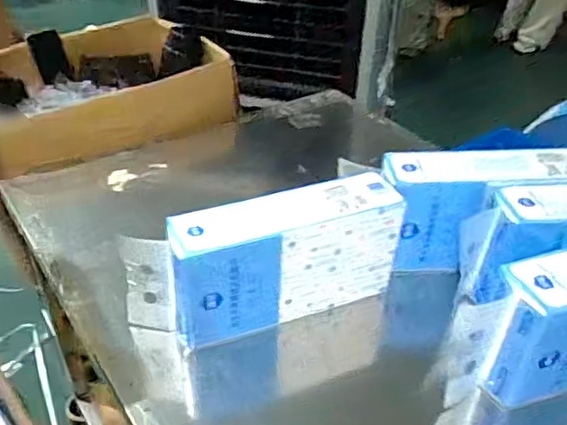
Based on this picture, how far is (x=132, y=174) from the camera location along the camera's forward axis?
3.642 ft

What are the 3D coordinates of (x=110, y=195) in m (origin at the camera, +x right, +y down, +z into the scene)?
(-0.314, -0.028, 1.087)

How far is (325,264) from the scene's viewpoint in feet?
2.630

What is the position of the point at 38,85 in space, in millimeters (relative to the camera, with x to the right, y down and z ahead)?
(-554, -282, 1379)

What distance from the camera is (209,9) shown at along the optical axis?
5.302 ft

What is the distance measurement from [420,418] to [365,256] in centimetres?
26.0

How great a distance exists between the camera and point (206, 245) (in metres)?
0.718

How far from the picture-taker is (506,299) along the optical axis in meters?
0.667

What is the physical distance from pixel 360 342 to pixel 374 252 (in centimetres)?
14.7

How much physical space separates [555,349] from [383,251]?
0.811ft

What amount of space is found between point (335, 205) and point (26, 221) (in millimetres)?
530

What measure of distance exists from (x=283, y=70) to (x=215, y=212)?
1011mm

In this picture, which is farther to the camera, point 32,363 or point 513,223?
point 32,363

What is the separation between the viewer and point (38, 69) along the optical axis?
4.509 ft

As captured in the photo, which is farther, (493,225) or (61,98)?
(61,98)

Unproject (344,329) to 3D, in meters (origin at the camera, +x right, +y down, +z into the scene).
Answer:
(0.089, 0.173, 0.874)

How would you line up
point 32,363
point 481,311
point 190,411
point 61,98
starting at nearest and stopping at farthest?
point 481,311 → point 190,411 → point 61,98 → point 32,363

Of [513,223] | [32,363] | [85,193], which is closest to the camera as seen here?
[513,223]

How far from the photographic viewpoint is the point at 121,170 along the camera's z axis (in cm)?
110.2

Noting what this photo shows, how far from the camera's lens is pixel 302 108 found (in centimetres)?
138.1

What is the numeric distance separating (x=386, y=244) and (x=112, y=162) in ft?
1.823

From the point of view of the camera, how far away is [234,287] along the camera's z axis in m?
0.752

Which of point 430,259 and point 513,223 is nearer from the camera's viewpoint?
point 513,223
